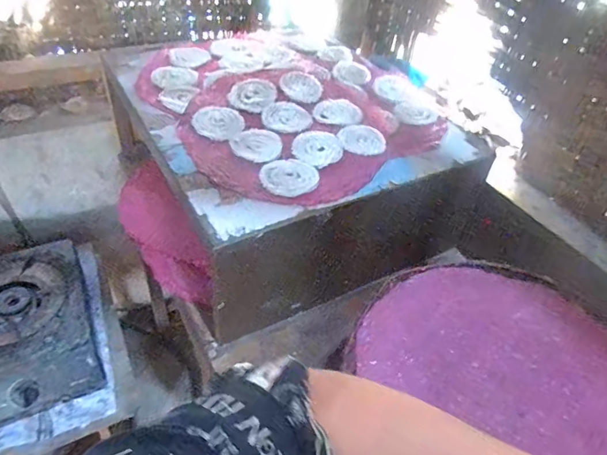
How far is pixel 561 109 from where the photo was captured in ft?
2.829

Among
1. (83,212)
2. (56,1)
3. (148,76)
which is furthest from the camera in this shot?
(83,212)

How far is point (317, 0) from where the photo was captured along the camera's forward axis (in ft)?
4.203

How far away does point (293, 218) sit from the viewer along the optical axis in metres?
0.625

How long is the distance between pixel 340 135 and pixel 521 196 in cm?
43.4

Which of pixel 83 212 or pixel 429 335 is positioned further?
pixel 83 212

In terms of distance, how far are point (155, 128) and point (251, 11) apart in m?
0.673

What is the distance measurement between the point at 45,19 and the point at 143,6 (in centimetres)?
23.3

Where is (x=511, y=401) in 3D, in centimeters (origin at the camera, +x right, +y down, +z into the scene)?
(22.5, 18.8, 48.8)

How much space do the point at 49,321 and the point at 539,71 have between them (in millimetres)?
1128

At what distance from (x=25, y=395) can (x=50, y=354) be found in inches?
3.30

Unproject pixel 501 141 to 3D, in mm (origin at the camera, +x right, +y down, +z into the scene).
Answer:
(477, -206, 1087)

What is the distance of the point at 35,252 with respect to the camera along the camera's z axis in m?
1.085

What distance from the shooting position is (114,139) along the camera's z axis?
3.642ft

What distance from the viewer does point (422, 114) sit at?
83.7 centimetres

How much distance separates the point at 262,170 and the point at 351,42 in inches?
33.01

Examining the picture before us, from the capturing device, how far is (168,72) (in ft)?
2.829

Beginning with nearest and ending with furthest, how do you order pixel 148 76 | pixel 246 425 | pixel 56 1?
1. pixel 246 425
2. pixel 148 76
3. pixel 56 1

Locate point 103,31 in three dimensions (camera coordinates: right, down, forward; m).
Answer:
(-0.509, -0.499, 1.145)

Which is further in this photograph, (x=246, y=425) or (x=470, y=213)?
(x=470, y=213)

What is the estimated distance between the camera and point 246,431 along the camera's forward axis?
262mm

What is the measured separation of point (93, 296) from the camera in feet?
3.622

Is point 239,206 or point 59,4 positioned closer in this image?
point 239,206
